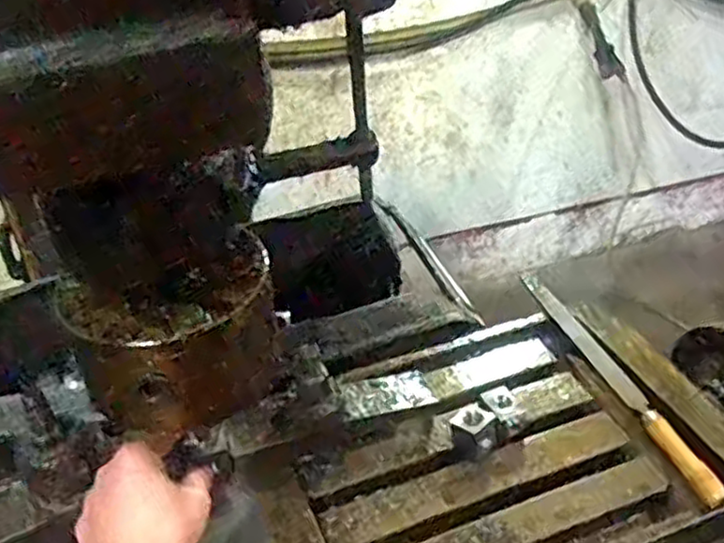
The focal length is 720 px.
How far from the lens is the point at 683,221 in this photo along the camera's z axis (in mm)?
2351

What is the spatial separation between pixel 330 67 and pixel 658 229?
1283 mm

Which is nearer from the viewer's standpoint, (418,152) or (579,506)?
(579,506)

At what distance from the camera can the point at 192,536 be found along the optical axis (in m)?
0.429

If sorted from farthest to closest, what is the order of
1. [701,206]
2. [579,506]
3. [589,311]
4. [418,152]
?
[701,206], [418,152], [589,311], [579,506]

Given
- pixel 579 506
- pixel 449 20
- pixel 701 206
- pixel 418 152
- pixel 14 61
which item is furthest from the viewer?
pixel 701 206

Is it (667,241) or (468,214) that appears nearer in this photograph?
(468,214)

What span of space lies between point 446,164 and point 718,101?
0.834m

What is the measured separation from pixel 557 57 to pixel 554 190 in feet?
1.352

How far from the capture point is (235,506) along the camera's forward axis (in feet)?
1.674

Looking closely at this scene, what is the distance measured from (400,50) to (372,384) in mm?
1239

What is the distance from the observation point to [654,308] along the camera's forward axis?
2137 millimetres

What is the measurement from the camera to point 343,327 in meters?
0.643

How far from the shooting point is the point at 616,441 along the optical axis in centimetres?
57.4

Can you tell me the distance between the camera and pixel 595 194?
2.147 m

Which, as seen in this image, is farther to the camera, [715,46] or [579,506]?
[715,46]

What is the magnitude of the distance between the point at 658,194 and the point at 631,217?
0.107 m

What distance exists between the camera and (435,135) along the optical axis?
6.023ft

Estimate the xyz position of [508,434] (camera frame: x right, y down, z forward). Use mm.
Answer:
(114, 127, 566)

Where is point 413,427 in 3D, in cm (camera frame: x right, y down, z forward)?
(4.2, 12.6, 58.8)

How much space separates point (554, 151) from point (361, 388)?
1613 mm

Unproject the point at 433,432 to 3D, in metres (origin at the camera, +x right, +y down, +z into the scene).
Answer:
(0.057, 0.129, 0.582)

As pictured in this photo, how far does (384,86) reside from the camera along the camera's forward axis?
1690 millimetres
